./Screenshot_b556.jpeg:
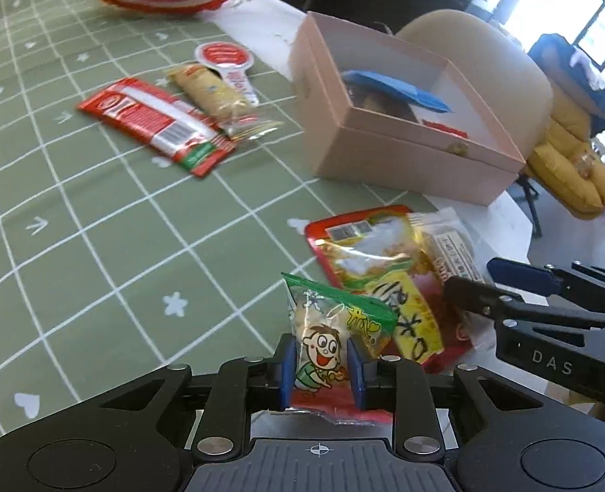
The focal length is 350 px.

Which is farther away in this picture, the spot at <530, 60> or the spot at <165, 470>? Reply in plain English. Given the spot at <530, 60> and the spot at <165, 470>, the farther one from the lens is the spot at <530, 60>.
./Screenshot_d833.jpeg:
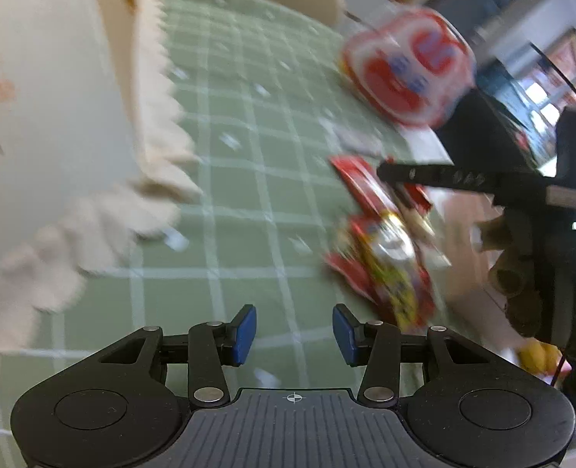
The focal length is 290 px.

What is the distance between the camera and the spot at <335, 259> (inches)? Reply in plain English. Along the camera's viewing axis, the spot at <335, 259> is 8.9 in out.
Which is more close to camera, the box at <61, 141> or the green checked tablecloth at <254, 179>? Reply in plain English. The nearer to the camera, of the box at <61, 141> and the green checked tablecloth at <254, 179>, is the box.
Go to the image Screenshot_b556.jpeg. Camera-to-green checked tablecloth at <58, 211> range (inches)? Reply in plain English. The distance between the camera and the green checked tablecloth at <58, 211> comes out to 7.2 in.
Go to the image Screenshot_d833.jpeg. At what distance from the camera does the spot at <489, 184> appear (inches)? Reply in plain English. The camera is separated from the spot at <489, 184> by 5.8 in.
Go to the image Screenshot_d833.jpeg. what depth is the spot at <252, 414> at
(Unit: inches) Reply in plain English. From where the picture was taken, the spot at <252, 414> is about 2.1 in away.
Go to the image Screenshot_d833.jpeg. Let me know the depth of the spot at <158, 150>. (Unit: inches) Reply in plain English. The distance from the camera to the spot at <158, 150> is 7.6 in.
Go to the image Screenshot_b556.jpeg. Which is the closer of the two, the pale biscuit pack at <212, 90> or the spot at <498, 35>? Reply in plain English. In the depth comparison of the pale biscuit pack at <212, 90> and the spot at <498, 35>, the closer one is the pale biscuit pack at <212, 90>.
